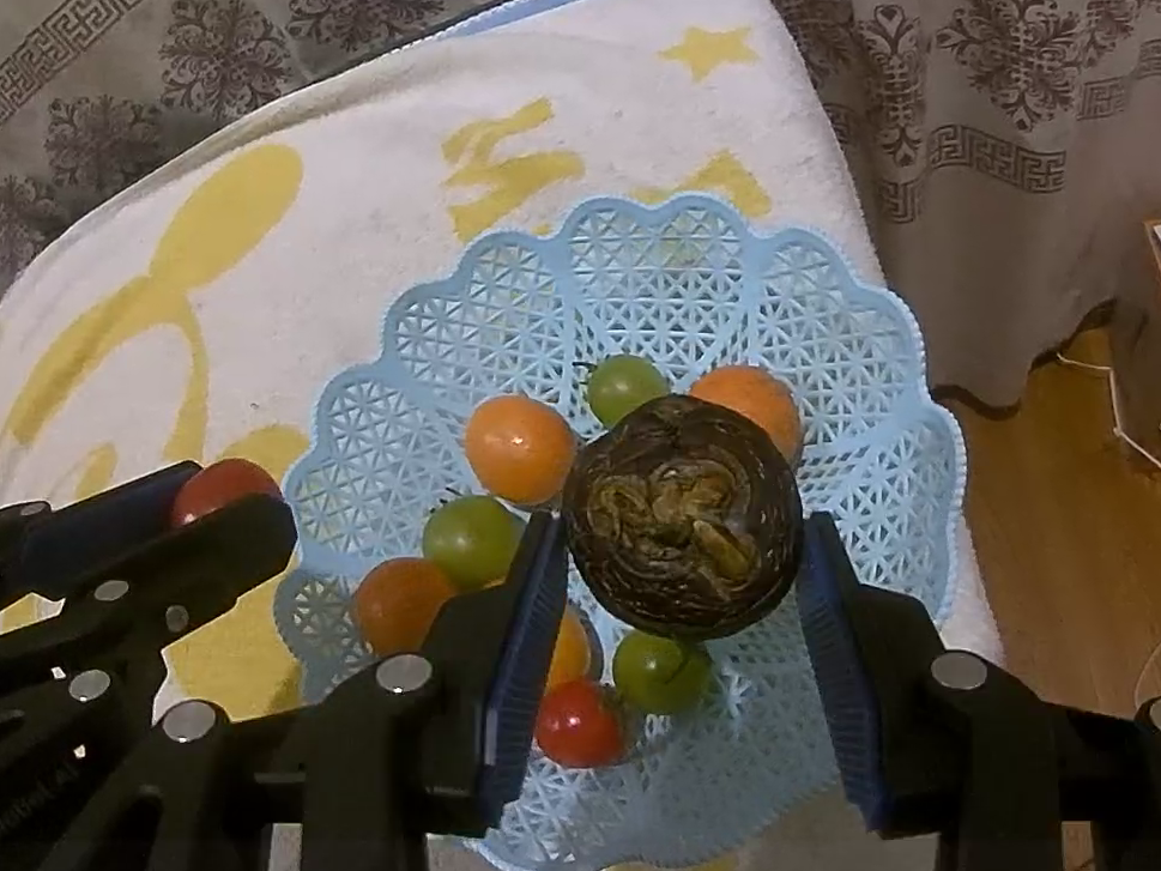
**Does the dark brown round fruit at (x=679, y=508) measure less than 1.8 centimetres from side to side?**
no

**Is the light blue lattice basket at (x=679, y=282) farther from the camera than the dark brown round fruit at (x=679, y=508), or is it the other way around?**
The light blue lattice basket lies farther out.

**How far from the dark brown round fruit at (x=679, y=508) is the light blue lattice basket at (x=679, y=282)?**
Somewhere around 16.2 centimetres.

